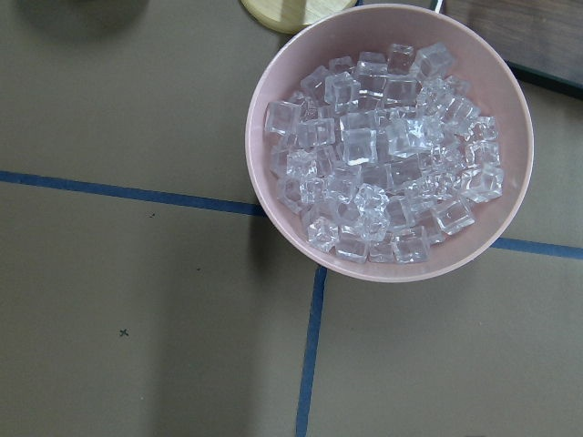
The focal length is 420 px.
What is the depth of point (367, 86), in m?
0.335
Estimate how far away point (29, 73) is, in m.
0.401
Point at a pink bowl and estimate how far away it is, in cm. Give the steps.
Location: (359, 29)
Endpoints: (246, 143), (533, 143)
Size in pixels = 533 - 246 = 287 px
True size ≈ 20.5 cm
Distance = focal length × true size / size in pixels = 420 × 20.5 / 287 = 30.0 cm
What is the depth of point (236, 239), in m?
0.382
